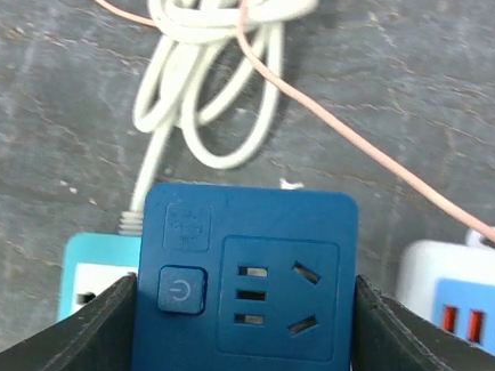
Question: From the camera's spot, on which side of the blue cube socket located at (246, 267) should I tell someone to look for the teal power strip, left or right?
Answer: left

Question: Seen from the camera, would moving rightward make the gripper's sideways miss of the teal power strip worse?
Answer: yes

Question: With fake shallow focus locked on the nearest part of the scene, which of the teal power strip or the blue cube socket would look softer?
Answer: the teal power strip

Question: If a torch held at the camera lights two identical objects, which ends up lit more weakly, the blue cube socket or the teal power strip?
Answer: the teal power strip

